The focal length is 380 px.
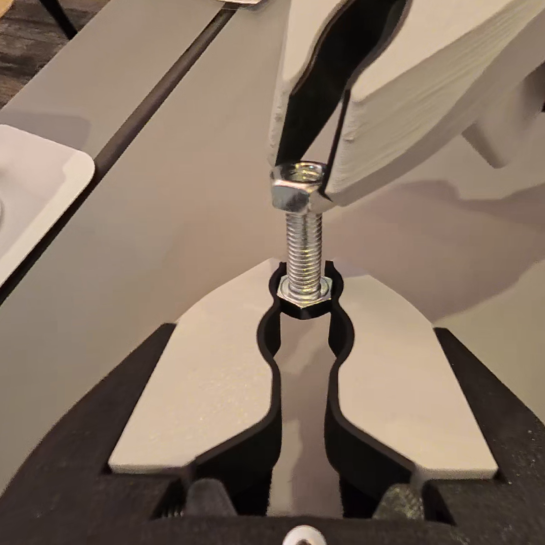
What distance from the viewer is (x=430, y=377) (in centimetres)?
7.7

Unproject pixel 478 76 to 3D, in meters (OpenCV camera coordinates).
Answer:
(0.038, -0.036, 0.067)

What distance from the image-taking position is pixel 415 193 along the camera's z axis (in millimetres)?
280

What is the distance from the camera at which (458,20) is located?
0.067 m

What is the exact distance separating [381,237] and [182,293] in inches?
5.95

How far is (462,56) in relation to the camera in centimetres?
6.7

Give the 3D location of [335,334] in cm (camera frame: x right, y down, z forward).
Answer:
(1.8, 1.8, 10.4)

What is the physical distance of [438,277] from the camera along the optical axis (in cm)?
24.5

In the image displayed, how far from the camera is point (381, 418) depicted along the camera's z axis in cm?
6.9

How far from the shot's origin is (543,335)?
21.3 cm

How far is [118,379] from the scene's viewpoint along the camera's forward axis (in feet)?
0.267

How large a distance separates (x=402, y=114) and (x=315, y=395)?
18.9 cm

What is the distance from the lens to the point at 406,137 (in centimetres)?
7.5

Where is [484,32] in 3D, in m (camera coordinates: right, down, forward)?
(0.037, -0.042, 0.065)

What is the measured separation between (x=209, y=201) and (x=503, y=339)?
240 millimetres
